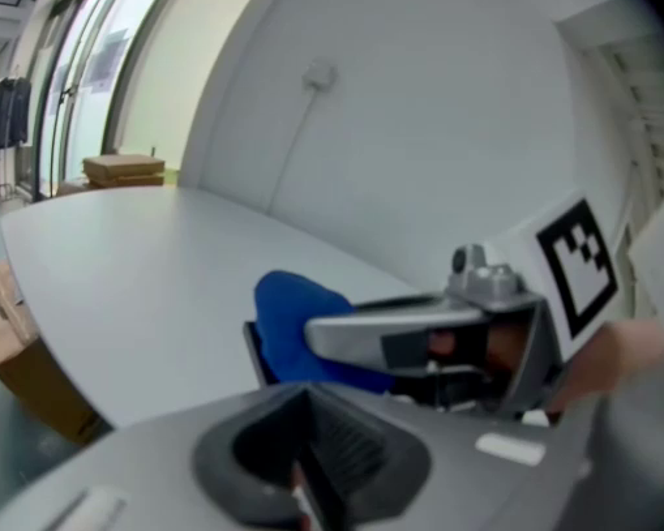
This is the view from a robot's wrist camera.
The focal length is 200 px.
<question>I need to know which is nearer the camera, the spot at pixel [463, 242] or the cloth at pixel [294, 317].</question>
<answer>cloth at pixel [294, 317]</answer>
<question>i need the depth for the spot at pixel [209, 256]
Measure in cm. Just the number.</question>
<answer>25.0</answer>
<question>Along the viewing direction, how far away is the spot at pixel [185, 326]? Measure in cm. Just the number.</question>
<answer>13.4</answer>
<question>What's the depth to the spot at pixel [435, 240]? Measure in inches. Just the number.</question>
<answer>26.0</answer>
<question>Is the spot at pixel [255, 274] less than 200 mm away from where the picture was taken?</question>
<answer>no</answer>
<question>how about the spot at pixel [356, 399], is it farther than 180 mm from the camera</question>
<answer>no</answer>
